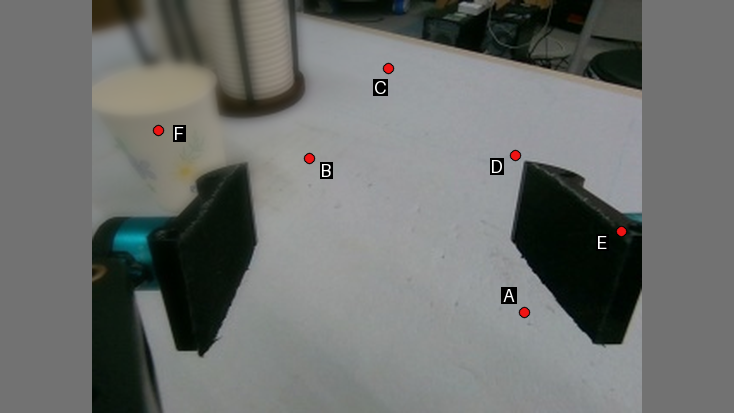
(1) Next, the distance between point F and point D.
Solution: Somewhere around 25.9 centimetres.
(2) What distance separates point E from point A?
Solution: About 14.3 centimetres, straight-line.
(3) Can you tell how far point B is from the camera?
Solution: I'd say 30.1 centimetres.
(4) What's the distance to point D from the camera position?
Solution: Estimated at 30.8 centimetres.
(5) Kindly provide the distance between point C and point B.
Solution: Roughly 19.8 centimetres in a straight line.
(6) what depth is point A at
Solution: Estimated at 20.1 centimetres.
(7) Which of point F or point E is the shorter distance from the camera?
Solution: Pretty sure it's point E.
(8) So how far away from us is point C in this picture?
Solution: Point C sits about 43.8 centimetres away.
